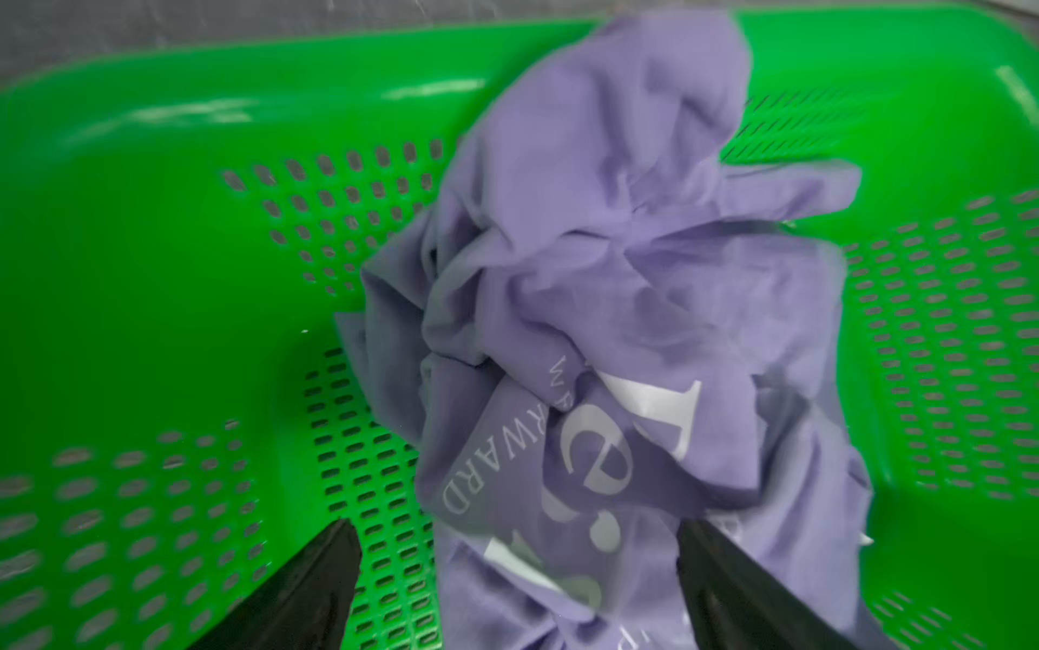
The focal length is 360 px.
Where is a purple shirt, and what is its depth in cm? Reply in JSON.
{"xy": [618, 283], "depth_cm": 13.3}
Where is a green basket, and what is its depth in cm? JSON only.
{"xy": [169, 283], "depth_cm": 9.8}
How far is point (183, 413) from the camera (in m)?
0.113
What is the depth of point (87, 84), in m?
0.070
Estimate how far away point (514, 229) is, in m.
0.092
